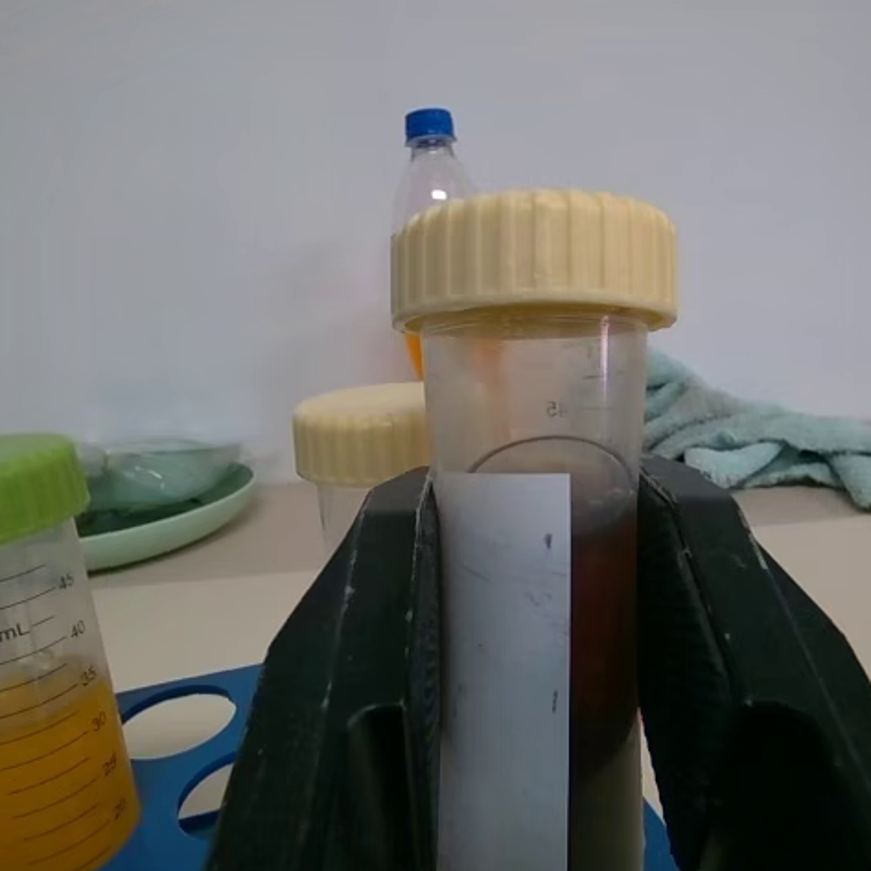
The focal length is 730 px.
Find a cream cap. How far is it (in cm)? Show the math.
Location: (520, 247)
Edges: (392, 261), (674, 258)
Size in pixels = √((674 - 392)² + (261 - 258)²) = 282 px
True size ≈ 3.0 cm
Depth = focal length × true size / size in pixels = 730 × 3.0 / 282 = 7.8 cm
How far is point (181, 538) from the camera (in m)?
0.428
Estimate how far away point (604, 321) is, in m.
0.076
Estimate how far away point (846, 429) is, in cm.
45.3
